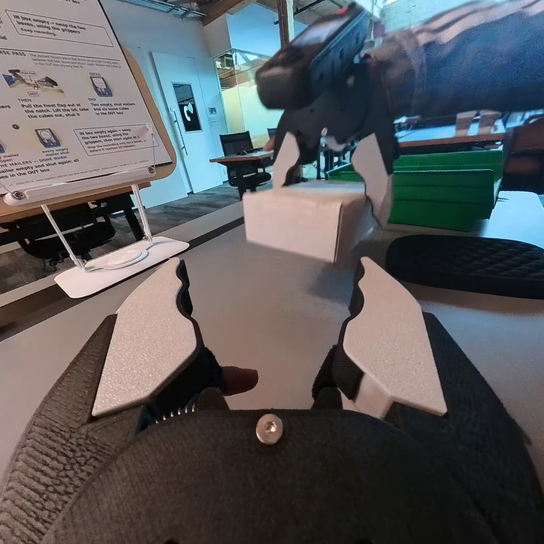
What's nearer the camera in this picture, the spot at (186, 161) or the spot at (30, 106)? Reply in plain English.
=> Of the spot at (186, 161) and the spot at (30, 106), nearest the camera position is the spot at (30, 106).
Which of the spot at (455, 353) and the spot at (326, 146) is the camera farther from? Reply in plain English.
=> Given the spot at (455, 353) and the spot at (326, 146), the farther one from the lens is the spot at (326, 146).
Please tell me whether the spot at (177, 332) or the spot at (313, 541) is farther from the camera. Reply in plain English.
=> Of the spot at (177, 332) and the spot at (313, 541), the camera is farther from the spot at (177, 332).
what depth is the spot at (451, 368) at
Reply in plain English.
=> The image puts the spot at (451, 368) at a depth of 6.5cm.
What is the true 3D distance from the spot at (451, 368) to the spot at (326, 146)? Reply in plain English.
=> A straight line from the spot at (451, 368) to the spot at (326, 146) would be 410.3cm long.
